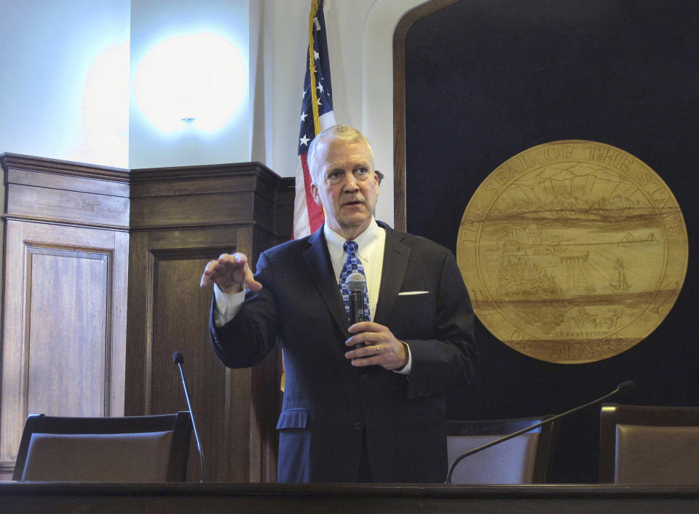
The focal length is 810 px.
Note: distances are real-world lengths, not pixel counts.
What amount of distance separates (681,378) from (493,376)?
34.9 inches

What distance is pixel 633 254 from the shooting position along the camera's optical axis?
3963mm

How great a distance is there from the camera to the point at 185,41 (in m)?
4.54

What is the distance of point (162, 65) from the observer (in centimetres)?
456

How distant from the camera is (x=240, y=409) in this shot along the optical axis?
3.98m

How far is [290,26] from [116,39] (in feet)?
3.31

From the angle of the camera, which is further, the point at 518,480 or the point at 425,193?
the point at 425,193

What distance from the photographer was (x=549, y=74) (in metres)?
4.21

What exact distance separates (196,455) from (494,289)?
172 cm

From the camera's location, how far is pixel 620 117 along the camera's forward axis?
13.3ft

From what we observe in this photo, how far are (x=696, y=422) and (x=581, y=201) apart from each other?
6.25ft

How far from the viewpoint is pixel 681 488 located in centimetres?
120

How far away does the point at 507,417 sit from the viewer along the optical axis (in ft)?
13.1

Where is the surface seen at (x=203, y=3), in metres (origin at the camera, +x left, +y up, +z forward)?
(0.82, 1.43, 4.54)

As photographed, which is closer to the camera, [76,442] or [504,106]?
[76,442]

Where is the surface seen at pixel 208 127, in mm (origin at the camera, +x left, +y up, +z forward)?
(779, 713, 4457)

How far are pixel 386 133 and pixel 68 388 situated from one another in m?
2.14

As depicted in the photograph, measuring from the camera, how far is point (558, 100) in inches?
164

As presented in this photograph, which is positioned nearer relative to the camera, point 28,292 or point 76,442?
point 76,442

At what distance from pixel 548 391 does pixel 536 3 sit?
2.04 m

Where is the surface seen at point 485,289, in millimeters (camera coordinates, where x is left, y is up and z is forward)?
(-692, -167, 4109)
